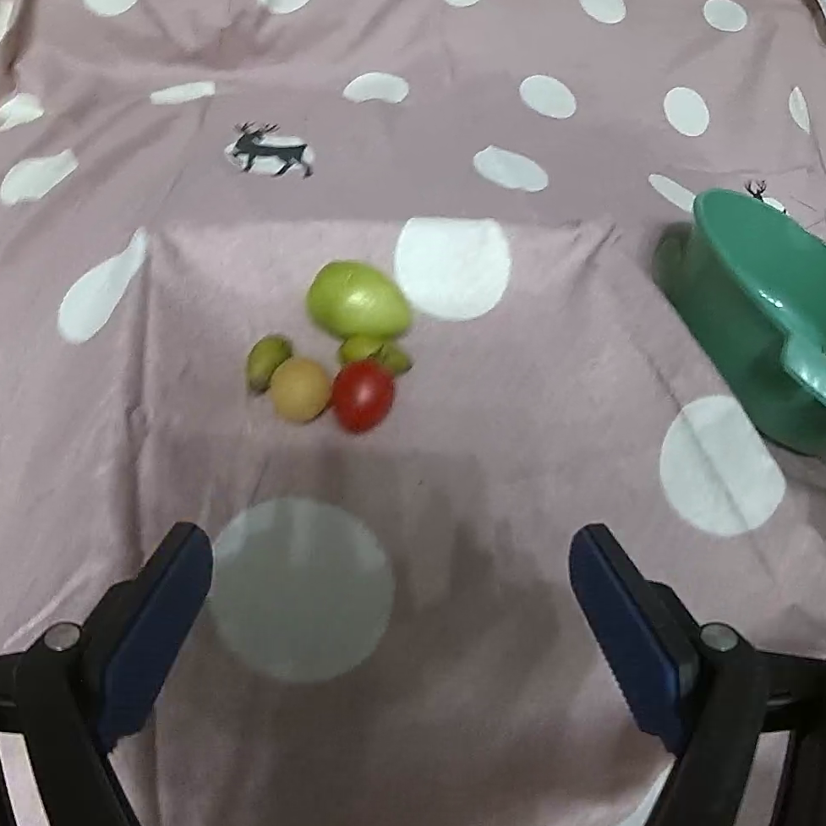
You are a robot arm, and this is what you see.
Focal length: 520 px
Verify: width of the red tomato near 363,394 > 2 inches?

Nope.

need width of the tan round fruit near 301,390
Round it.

1 inch.

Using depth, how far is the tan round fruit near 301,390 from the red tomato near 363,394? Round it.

1 inch.

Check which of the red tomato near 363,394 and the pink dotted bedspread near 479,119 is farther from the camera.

The pink dotted bedspread.

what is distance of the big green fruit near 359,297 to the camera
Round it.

9 inches.

